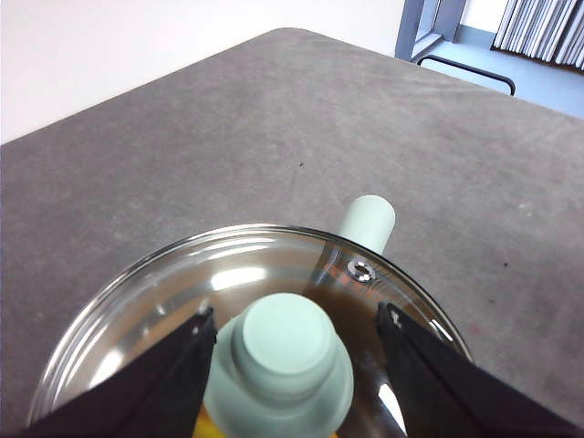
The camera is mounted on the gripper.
Q: Suppose the picture is rotated 270 degrees counterclockwise. Is the lid at (182, 283) then in the top or bottom half?
A: Top.
Q: Someone named the side of the knob at (283, 360) that the lid at (182, 283) is on and got it wrong. Which side did they name, left or right?
A: Right.
Q: To make 'the knob at (283, 360) is ___ the camera than the lid at (182, 283)' true, which would you put in the blank, farther from or closer to?
A: Closer to.
Q: If a radar at the camera scanned the scene, which of the lid at (182, 283) or the knob at (283, 360) would give the shorter echo delay?
A: The knob.
